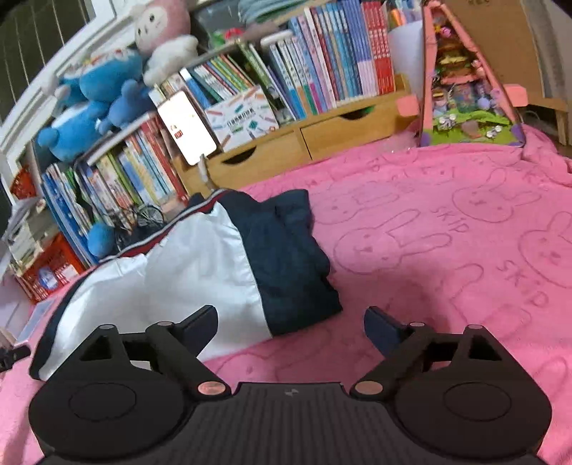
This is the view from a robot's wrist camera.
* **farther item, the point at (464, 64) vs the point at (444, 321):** The point at (464, 64)
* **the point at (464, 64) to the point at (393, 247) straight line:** 30 centimetres
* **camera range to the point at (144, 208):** 54 centimetres
